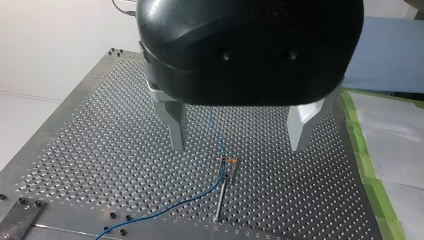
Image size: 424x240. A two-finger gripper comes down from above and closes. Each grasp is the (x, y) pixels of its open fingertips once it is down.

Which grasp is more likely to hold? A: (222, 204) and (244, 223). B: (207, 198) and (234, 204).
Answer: B

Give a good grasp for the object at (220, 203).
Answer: [[213, 200], [228, 203]]

